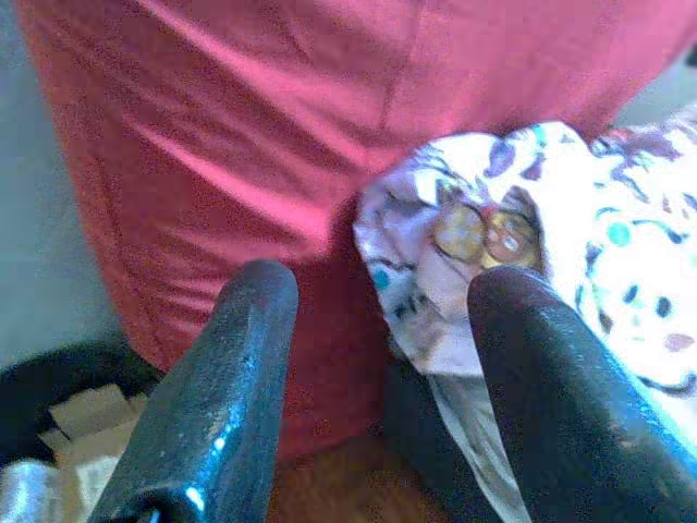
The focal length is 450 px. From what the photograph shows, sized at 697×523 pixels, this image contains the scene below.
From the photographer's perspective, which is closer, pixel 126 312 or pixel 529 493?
pixel 529 493

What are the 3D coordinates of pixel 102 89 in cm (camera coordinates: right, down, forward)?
(-18.0, -12.6, 32.0)

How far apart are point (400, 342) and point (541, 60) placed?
1.291 ft

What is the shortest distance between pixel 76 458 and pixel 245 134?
1.901 ft

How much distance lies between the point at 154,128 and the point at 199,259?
0.16 meters

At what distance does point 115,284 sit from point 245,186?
0.20 metres

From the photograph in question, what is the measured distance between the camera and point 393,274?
522 mm

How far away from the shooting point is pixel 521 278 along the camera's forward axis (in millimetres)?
89

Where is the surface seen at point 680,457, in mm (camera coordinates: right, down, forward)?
(41, 24, 53)

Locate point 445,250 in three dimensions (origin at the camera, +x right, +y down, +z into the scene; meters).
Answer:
(0.109, -0.012, 0.488)

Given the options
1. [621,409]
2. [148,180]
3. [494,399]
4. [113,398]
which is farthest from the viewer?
[113,398]

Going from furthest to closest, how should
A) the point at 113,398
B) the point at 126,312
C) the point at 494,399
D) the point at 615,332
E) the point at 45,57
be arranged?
the point at 113,398 > the point at 126,312 > the point at 615,332 > the point at 45,57 > the point at 494,399

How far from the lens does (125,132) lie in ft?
1.13

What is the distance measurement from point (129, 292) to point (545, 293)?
0.50 metres

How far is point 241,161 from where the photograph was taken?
0.40m

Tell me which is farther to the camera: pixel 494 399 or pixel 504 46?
pixel 504 46

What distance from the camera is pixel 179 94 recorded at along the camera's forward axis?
331 mm

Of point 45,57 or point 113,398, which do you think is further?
point 113,398

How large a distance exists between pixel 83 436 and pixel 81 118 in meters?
0.53

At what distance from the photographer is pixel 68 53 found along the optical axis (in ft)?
0.99

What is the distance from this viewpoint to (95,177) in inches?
14.90

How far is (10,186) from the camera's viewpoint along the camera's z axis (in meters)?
0.47

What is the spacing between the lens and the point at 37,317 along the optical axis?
57.4cm
